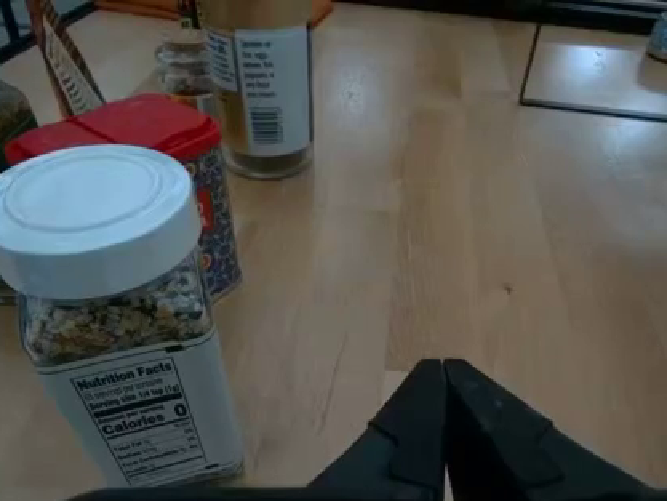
- tool tip to the pale lid at (85, 215) along axis: 1 centimetre
- jaw tip to the red-lidded tin at (152, 122) distance: 15 centimetres
- Wrist-cam up/down from the gripper's centerline toward the yellow-lidded seasoning jar at (258, 29): up
- alignment offset from the tool axis to the pale lid at (85, 215): 8 centimetres to the left / 3 centimetres up
- the yellow-lidded seasoning jar at (258, 29) depth along approach from fingertips: 19 centimetres
- the yellow-lidded seasoning jar at (258, 29) horizontal offset from tool tip: 8 centimetres to the left
